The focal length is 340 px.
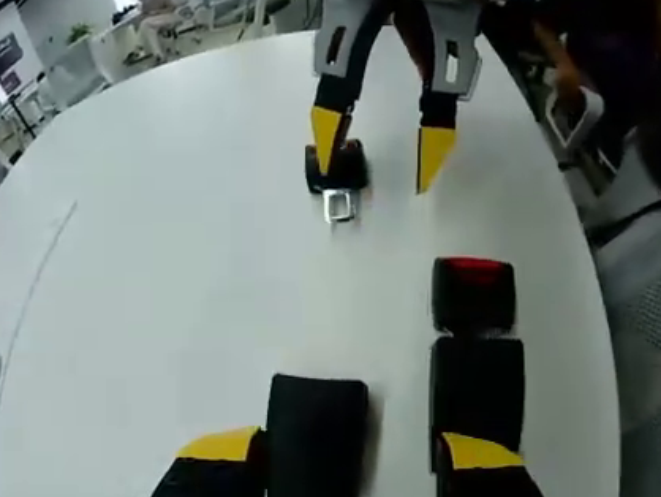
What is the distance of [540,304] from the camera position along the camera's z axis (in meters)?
0.20

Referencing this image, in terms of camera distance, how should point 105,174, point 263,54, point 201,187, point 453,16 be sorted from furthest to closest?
point 263,54, point 105,174, point 201,187, point 453,16

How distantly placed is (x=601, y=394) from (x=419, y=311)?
0.14 metres

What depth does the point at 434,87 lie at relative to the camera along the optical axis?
18.4 cm

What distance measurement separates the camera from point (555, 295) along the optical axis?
196 millimetres

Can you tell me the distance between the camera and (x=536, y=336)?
18.3cm

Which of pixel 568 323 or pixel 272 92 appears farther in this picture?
pixel 272 92

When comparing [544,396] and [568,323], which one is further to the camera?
[568,323]

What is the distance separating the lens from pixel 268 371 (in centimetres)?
19.8

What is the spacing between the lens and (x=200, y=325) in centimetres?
22.2

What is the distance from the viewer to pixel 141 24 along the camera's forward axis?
219.0cm

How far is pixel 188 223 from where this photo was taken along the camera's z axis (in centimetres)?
27.9

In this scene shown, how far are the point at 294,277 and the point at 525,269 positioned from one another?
0.17 metres

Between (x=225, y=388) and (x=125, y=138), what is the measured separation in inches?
15.91

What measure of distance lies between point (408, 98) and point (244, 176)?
202mm

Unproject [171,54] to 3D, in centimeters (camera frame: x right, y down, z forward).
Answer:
(-141.0, -173.1, 236.7)

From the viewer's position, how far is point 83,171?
38.5 centimetres

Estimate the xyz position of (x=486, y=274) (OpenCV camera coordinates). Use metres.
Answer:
(0.092, 0.015, 0.183)

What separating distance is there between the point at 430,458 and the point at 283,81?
443mm

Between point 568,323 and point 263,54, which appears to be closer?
point 568,323

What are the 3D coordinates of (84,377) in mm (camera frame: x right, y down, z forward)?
(-207, 102, 208)

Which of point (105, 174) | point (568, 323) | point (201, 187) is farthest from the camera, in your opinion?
point (105, 174)

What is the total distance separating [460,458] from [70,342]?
31.6cm
